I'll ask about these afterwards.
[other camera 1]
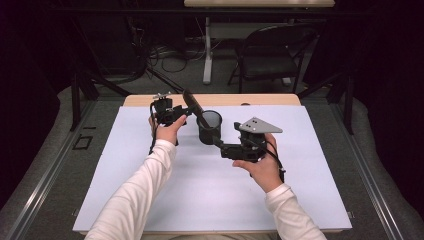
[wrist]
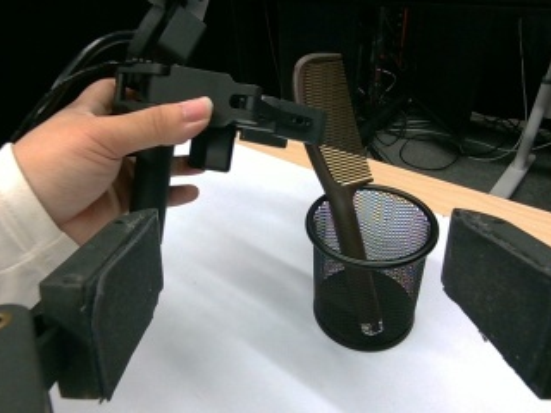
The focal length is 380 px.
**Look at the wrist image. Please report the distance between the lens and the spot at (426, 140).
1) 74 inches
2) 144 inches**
1

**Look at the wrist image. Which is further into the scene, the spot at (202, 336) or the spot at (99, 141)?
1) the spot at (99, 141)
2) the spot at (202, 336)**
2

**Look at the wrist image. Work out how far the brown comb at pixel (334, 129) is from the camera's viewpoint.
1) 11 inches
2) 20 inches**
1

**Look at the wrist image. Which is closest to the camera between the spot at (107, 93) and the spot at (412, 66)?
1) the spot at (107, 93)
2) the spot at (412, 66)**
1

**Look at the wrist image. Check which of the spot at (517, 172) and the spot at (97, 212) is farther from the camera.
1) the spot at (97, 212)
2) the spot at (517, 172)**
2

